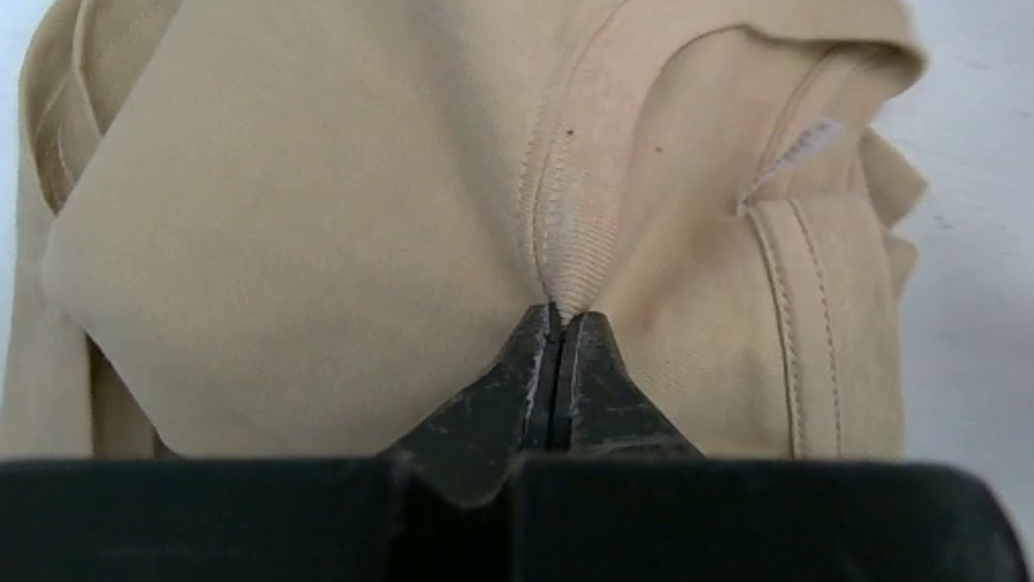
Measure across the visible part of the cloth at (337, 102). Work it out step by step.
Actual span ≈ 24.5 cm
Endpoints: (23, 102), (883, 102)
Span in the image = 883 - 23 = 860 px
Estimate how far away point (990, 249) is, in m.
0.264
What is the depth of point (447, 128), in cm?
18.9
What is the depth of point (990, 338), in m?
0.264
